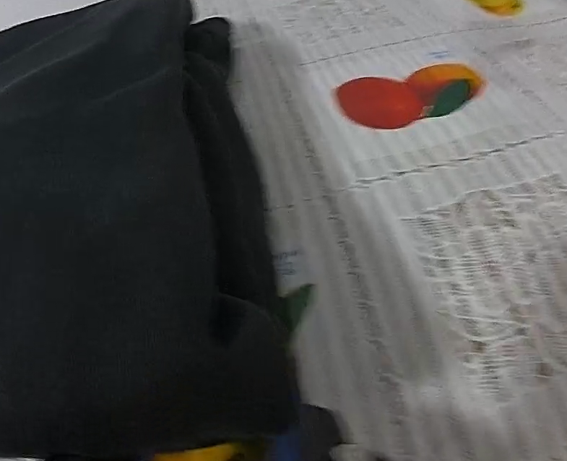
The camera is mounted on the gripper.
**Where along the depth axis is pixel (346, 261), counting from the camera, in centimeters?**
15.6 centimeters.

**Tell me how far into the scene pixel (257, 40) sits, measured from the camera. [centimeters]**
29.9 centimeters.

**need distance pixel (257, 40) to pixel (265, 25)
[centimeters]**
3.0 centimeters.

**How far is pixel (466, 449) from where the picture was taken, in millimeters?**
104 millimeters.

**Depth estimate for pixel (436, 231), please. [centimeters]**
15.8 centimeters.

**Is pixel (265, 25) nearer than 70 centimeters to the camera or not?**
Yep.

